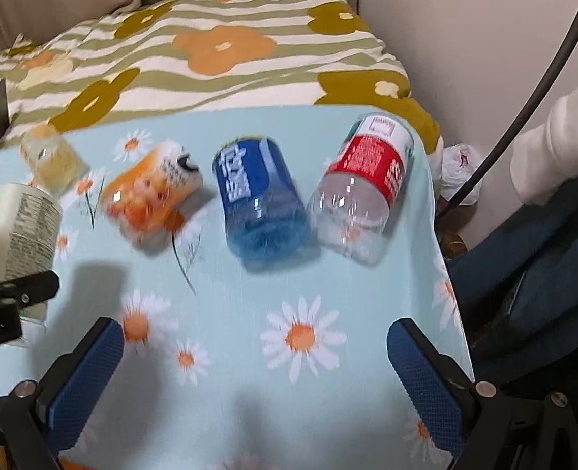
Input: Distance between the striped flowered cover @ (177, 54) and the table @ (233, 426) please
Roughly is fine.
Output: ~85 cm
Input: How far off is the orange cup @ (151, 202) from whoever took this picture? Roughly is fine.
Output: ~24 cm
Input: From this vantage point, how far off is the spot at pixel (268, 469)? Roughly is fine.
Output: ~18 cm
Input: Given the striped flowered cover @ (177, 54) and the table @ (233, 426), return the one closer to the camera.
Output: the table
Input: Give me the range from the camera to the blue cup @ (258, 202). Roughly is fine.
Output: ~22 cm
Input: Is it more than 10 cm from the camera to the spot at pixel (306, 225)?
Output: yep
